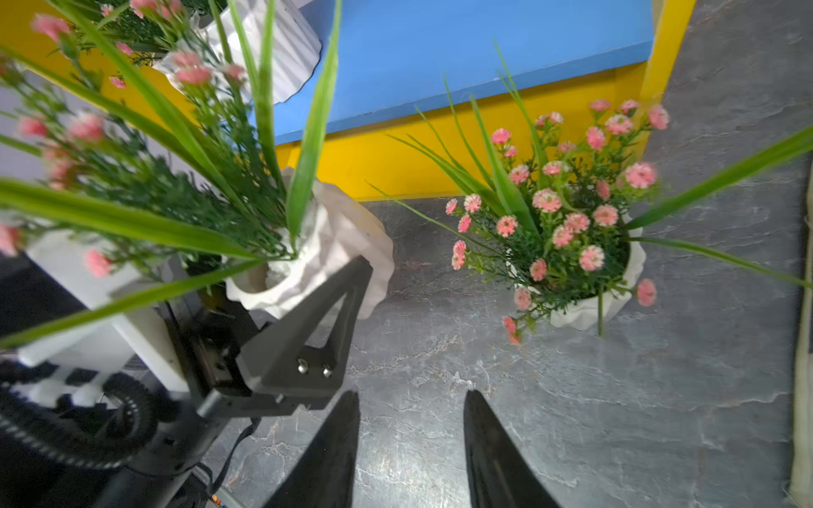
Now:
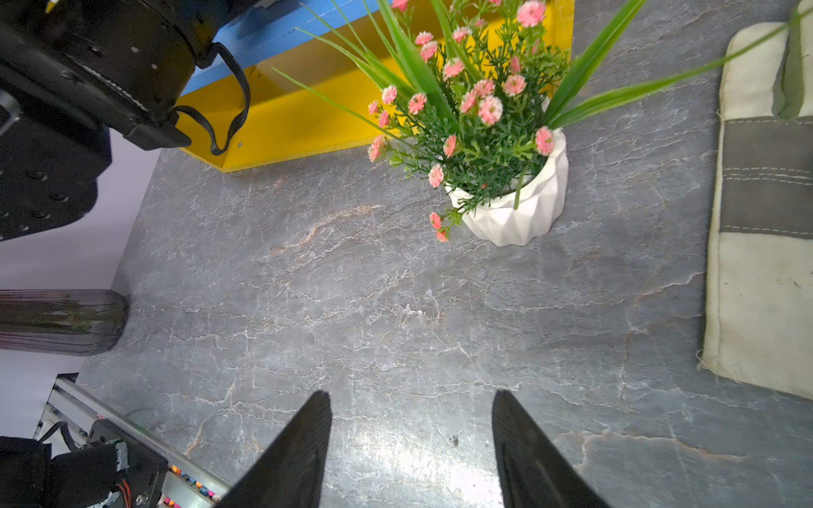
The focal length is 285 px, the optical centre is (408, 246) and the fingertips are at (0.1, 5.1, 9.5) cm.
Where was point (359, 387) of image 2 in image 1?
[404, 450]
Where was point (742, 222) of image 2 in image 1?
out of view
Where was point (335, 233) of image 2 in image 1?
[383, 285]
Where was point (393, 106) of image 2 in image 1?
[476, 217]
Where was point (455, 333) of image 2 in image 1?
[507, 412]
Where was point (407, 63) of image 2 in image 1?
[500, 188]
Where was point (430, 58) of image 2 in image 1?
[521, 182]
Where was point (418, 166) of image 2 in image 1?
[496, 271]
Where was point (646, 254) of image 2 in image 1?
[722, 361]
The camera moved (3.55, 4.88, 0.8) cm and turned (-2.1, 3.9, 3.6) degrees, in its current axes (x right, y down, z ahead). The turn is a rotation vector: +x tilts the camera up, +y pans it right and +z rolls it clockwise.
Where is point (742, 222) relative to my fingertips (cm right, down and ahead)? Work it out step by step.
Same point in image 1: out of view, so can't triangulate
Estimated depth: about 18.4 cm
Right of the camera: about 21.6 cm
Down from the camera: about -1.4 cm
Offset = (right, down, depth) - fingertips = (21.6, -1.4, 18.4) - (0.1, 5.1, 9.5) = (21.5, -6.5, 8.9) cm
Would the fingertips close on that exact spot? no
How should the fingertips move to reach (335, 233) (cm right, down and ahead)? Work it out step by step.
Same point in image 1: (383, 285)
Lens distortion: small, but non-square pixels can throw off triangulation
Estimated depth: about 33.8 cm
Right of the camera = (x - centre x) * depth / focal length = (335 - 408) * 33.8 / 285 = -8.7 cm
Down from the camera = (y - centre y) * depth / focal length = (233 - 246) * 33.8 / 285 = -1.5 cm
Offset = (right, down, depth) - fingertips = (-8.7, -1.5, 33.8) - (0.1, 5.1, 9.5) = (-8.8, -6.6, 24.3) cm
Would the fingertips close on that exact spot? no
